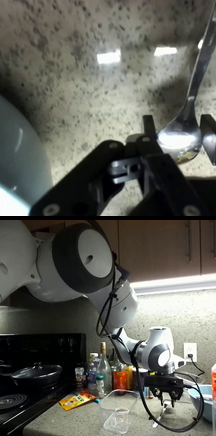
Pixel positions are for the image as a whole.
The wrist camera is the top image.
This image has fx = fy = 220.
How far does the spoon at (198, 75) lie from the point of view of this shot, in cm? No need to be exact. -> around 15 cm
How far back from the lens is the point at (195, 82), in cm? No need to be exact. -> around 15 cm
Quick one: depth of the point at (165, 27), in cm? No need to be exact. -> around 14 cm
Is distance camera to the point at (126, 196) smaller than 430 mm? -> yes
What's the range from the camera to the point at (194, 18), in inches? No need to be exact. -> around 5 in
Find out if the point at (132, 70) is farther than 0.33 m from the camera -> no
